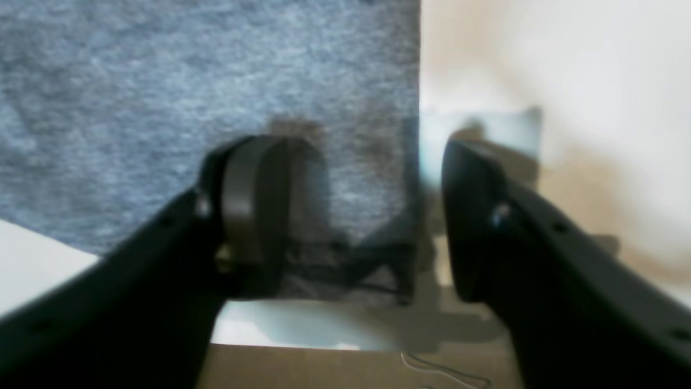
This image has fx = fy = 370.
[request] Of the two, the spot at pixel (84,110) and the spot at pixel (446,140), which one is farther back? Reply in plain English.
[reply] Ranking the spot at pixel (84,110) and the spot at pixel (446,140) by depth, the farther comes out as the spot at pixel (84,110).
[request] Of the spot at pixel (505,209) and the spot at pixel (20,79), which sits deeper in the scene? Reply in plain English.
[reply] From the camera's viewpoint, the farther of the spot at pixel (505,209) and the spot at pixel (20,79) is the spot at pixel (20,79).
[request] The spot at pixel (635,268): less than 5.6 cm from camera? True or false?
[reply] false
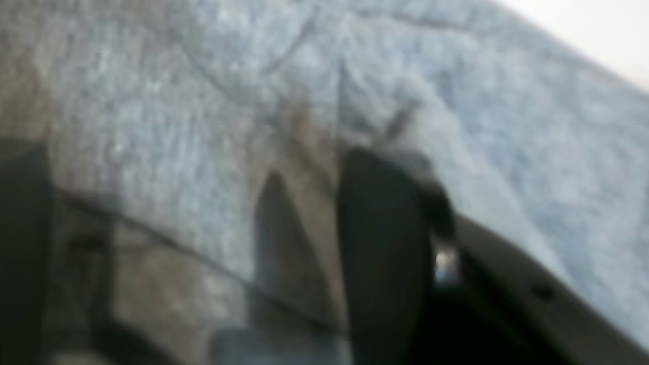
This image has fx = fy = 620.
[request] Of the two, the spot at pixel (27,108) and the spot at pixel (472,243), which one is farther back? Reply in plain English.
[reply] Ranking the spot at pixel (27,108) and the spot at pixel (472,243) by depth, the farther comes out as the spot at pixel (27,108).
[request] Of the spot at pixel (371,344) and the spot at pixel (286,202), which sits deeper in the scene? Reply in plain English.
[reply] From the camera's viewpoint, the farther of the spot at pixel (371,344) and the spot at pixel (286,202) is the spot at pixel (286,202).
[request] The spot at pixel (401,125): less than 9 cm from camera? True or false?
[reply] false
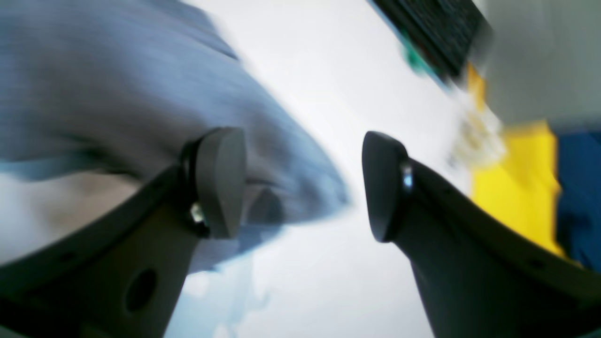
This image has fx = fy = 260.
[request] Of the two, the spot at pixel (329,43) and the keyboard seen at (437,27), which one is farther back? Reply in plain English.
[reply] Ranking the spot at pixel (329,43) and the keyboard seen at (437,27) by depth, the farther comes out as the keyboard seen at (437,27).
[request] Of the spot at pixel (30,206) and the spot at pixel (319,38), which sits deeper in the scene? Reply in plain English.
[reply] From the camera's viewpoint, the farther of the spot at pixel (30,206) and the spot at pixel (319,38) is the spot at pixel (319,38).
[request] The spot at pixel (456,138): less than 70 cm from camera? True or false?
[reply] true
